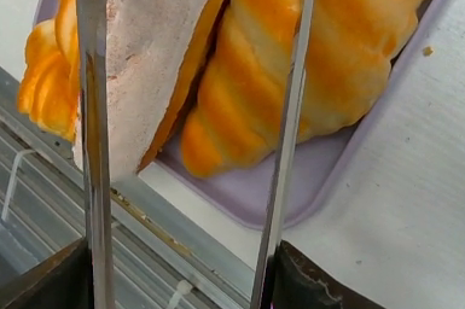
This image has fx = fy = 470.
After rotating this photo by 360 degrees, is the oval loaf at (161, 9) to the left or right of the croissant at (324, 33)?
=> Left
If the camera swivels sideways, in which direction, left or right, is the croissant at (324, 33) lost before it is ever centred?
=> Left
